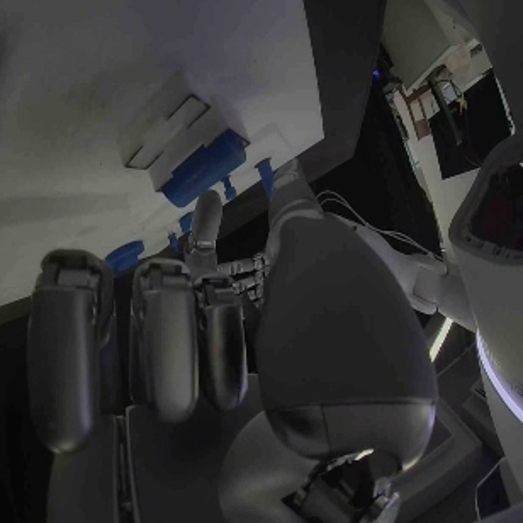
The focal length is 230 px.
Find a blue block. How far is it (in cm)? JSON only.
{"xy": [209, 165], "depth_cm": 13.9}
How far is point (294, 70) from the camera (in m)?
0.141
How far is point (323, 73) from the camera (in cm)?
16.2
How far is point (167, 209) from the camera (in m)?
0.256
